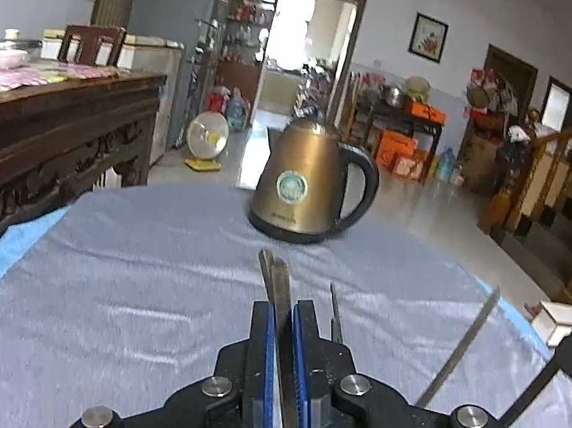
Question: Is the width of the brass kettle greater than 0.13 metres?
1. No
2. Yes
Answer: 2

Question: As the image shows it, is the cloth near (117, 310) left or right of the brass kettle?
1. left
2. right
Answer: 1

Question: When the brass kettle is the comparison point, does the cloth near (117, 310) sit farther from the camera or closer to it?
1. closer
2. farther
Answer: 1

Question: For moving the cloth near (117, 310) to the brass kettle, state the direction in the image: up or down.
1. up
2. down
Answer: 1

